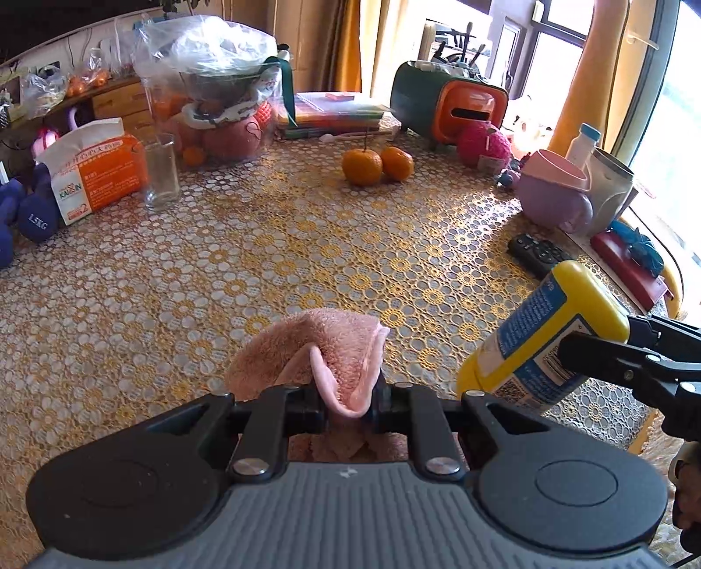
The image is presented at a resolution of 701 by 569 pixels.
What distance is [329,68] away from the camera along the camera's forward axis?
130.7cm

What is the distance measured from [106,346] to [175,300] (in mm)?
73

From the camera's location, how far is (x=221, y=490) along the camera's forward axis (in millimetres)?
51

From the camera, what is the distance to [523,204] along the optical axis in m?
0.402

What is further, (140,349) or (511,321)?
(140,349)

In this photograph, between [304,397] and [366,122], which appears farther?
[366,122]

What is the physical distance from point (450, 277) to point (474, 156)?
0.299 metres

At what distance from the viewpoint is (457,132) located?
19.94 inches

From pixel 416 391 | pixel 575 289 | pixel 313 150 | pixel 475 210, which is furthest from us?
pixel 313 150

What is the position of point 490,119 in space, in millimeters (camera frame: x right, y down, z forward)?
(274, -330, 522)

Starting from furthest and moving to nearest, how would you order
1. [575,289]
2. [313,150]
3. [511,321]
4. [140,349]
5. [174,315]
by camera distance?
[313,150] → [174,315] → [140,349] → [511,321] → [575,289]

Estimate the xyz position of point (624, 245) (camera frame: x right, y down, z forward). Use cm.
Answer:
(45.1, -7.4, 38.5)

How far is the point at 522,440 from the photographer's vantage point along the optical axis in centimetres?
6.3

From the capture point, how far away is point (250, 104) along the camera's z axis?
14.38 inches

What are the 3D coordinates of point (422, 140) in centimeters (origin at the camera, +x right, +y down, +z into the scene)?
(14.3, -28.7, 56.6)

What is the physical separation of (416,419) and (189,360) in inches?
7.45

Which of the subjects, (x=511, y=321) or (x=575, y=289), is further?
(x=511, y=321)

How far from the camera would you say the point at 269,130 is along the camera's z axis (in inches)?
17.56

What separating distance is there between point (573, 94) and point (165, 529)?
107.7 centimetres

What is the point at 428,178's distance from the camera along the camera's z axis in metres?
0.450

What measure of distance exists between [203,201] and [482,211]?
1.167ft

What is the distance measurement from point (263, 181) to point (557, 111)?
2.733m

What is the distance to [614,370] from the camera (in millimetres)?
104
